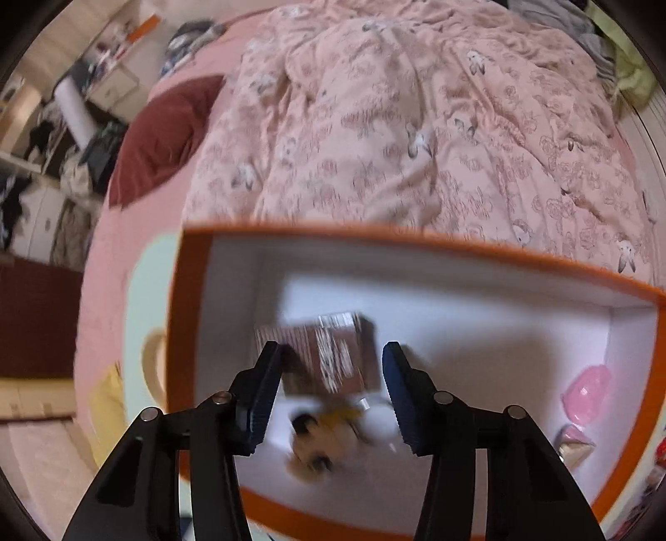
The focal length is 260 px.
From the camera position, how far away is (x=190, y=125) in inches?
20.37

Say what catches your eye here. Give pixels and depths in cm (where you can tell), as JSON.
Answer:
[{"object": "brown carton", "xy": [328, 354], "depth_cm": 12.1}, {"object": "orange box", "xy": [416, 246]}]

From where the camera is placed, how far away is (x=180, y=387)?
96 mm

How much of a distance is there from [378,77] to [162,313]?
0.38 m

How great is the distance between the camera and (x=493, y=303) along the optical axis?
116 millimetres

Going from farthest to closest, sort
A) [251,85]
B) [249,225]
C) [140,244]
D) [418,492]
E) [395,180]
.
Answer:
1. [140,244]
2. [251,85]
3. [395,180]
4. [418,492]
5. [249,225]

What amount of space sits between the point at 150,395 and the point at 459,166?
46.4 centimetres

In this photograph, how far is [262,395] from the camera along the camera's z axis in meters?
0.08

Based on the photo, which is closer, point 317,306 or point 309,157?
point 317,306

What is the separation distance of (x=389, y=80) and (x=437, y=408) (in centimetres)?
37.7

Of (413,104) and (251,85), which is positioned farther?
(251,85)

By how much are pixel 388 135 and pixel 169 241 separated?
27.1 cm

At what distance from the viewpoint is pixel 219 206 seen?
16.15 inches

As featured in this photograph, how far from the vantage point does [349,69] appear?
10.77 inches

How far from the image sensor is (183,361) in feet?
0.32

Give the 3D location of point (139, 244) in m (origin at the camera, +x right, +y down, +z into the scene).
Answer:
(-0.534, -0.107, 0.554)

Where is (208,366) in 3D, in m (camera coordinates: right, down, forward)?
(-0.063, 0.042, 0.113)

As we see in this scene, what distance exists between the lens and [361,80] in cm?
26.5
